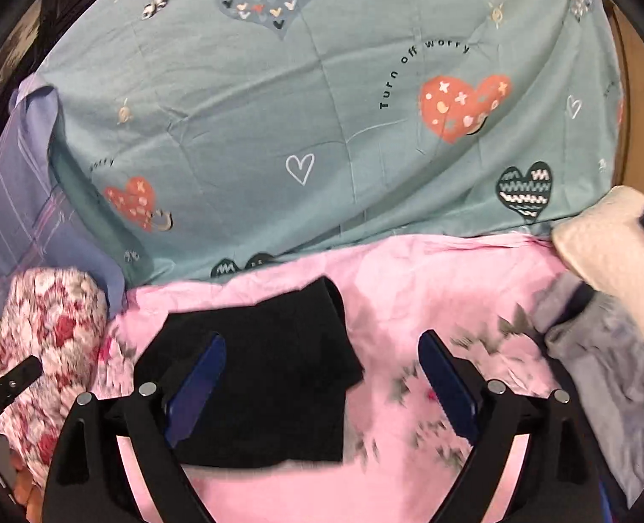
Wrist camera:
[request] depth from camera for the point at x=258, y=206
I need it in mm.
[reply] 414 millimetres
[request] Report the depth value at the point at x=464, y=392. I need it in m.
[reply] 0.068 metres
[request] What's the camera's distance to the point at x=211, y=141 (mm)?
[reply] 336 millimetres
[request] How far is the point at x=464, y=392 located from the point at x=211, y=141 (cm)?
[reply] 40.8 centimetres
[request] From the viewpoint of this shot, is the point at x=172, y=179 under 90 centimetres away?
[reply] yep
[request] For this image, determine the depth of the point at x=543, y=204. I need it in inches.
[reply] 14.5 inches
